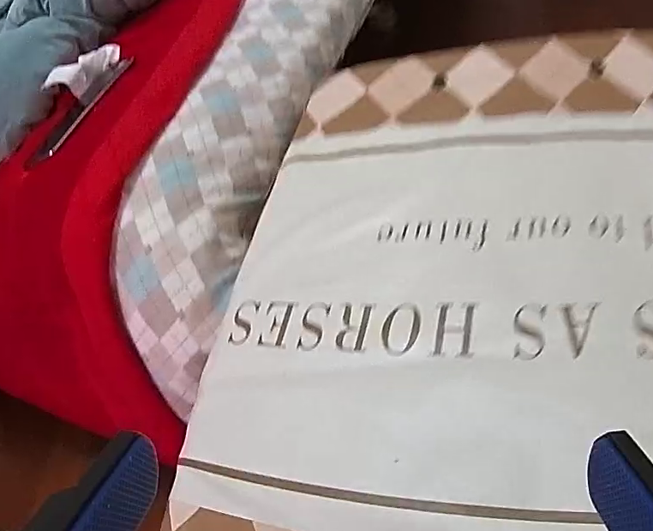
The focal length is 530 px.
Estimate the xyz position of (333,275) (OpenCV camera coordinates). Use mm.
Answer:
(4, 6, 305)

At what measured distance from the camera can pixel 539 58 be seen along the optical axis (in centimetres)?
35.9

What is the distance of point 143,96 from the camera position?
1.485 ft

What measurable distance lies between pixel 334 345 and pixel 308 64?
35.1 centimetres

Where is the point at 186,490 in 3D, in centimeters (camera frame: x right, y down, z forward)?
(-7.6, 11.8, 25.5)

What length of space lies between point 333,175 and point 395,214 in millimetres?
66

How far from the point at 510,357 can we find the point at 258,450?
13.3 cm

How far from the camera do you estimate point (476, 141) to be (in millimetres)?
329

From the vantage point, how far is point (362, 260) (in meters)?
0.304

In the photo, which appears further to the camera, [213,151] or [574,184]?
[213,151]

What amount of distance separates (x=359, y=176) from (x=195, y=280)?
0.139 metres

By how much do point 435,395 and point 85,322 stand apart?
0.293 m

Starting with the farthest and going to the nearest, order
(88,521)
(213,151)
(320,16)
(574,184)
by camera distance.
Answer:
(320,16) > (213,151) > (574,184) > (88,521)

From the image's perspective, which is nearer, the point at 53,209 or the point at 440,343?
the point at 440,343

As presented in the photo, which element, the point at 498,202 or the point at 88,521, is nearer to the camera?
the point at 88,521

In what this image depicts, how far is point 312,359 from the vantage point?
0.905ft

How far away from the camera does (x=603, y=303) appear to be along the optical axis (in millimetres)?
229

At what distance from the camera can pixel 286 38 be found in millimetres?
529

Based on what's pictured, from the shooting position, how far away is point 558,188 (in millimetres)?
281

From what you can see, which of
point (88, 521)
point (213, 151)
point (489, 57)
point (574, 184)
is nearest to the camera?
point (88, 521)

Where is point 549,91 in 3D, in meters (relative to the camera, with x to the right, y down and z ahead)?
(0.155, -0.124, 0.333)

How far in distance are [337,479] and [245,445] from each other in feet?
0.182

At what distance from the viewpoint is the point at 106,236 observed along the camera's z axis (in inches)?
14.73
